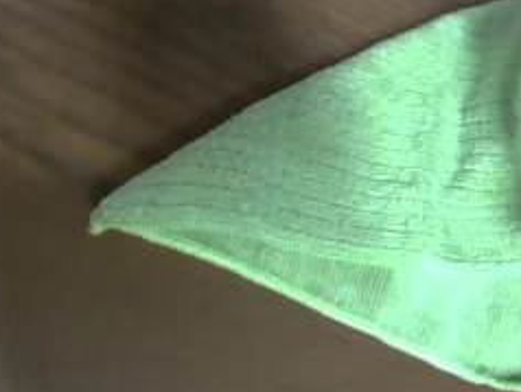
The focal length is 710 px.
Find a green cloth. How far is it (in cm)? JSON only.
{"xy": [445, 193], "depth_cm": 32.8}
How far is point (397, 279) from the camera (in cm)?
31.6
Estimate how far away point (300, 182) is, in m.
0.29
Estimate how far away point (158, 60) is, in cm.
27.5
